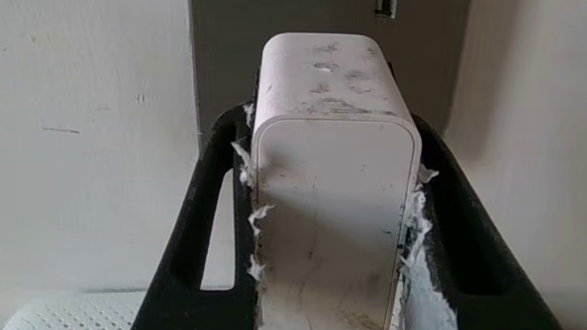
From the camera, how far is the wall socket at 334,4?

Roughly 16.9 centimeters.

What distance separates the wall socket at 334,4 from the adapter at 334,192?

Best guess: 8.8 centimeters.

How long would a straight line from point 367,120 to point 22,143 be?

Close to 14.9 centimeters.

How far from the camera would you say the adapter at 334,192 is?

10.0 centimeters from the camera.

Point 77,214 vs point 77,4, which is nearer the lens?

That's point 77,4.

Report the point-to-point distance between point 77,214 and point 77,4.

Best guess: 8.3 centimeters.

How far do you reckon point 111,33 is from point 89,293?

The distance is about 11.7 centimeters.

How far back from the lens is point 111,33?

Close to 17.7 centimeters.

